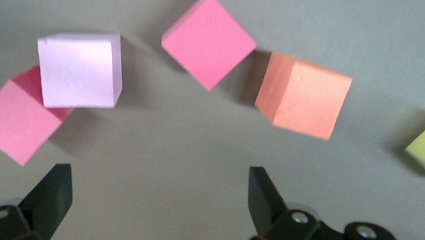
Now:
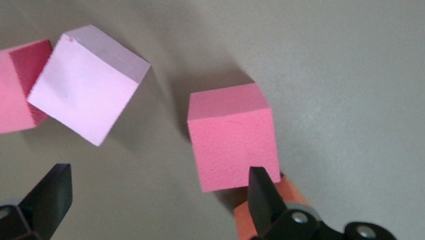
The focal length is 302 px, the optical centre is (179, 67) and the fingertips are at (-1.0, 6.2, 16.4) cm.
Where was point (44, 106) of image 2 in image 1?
[58, 100]
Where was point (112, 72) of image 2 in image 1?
[88, 47]
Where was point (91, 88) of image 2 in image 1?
[81, 66]
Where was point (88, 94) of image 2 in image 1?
[82, 73]
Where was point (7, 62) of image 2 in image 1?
[14, 88]
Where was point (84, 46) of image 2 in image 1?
[57, 40]
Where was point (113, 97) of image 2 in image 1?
[100, 62]
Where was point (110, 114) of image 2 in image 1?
[107, 76]
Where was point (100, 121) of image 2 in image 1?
[103, 86]
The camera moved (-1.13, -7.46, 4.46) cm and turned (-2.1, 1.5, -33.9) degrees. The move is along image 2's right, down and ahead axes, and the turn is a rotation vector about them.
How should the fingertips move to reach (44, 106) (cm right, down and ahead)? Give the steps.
Same point in image 1: (58, 100)
Lens distortion: small
Without the rotation = (58, 100) rotated by (2.1, -1.5, 33.9) degrees = (54, 14)
Shift in y = 14 - 106 = -92 px
Pixels from centre = 14 - 67 = -53 px
Depth = (focal length · move down - pixels from centre · move ahead) / shift = (302 · (-7.46) - (-53) · 4.46) / (-92) = (-2252.92 - (-236.38)) / (-92) = -2016.54 / (-92) = 21.9 cm
Right of the camera = (x - centre x) · depth / focal length = (44 - 179) · 21.9 / 302 = -9.8 cm
Down from the camera = (y - centre y) · depth / focal length = (106 - 67) · 21.9 / 302 = 2.8 cm
Offset = (right, down, depth) - fingertips = (-9.8, 2.8, 21.9) - (-1.0, 6.2, 16.4) = (-8.8, -3.4, 5.5) cm
Would the fingertips close on that exact spot? no
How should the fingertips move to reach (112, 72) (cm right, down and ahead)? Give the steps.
Same point in image 1: (88, 47)
Lens distortion: small
Without the rotation = (88, 47) rotated by (2.1, -1.5, 33.9) degrees = (109, -14)
Shift in y = -14 - 72 = -86 px
Pixels from centre = -14 - 67 = -81 px
Depth = (focal length · move down - pixels from centre · move ahead) / shift = (302 · (-7.46) - (-81) · 4.46) / (-86) = (-2252.92 - (-361.26)) / (-86) = -1891.66 / (-86) = 22.0 cm
Right of the camera = (x - centre x) · depth / focal length = (112 - 179) · 22.0 / 302 = -4.9 cm
Down from the camera = (y - centre y) · depth / focal length = (72 - 67) · 22.0 / 302 = 0.4 cm
Offset = (right, down, depth) - fingertips = (-4.9, 0.4, 22.0) - (-1.0, 6.2, 16.4) = (-3.9, -5.8, 5.6) cm
Would the fingertips close on that exact spot? no
